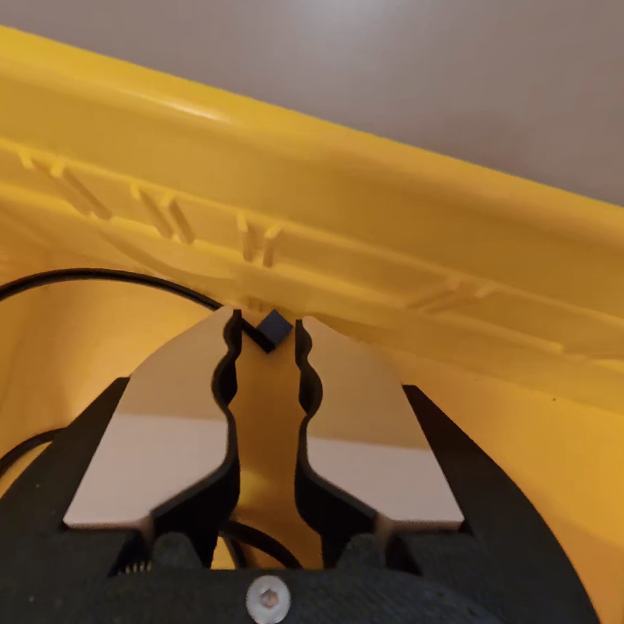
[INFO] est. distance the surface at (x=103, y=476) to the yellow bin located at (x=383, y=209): 7.0 cm
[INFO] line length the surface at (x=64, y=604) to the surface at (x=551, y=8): 26.2 cm
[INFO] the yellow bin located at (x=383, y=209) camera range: 6.5 cm
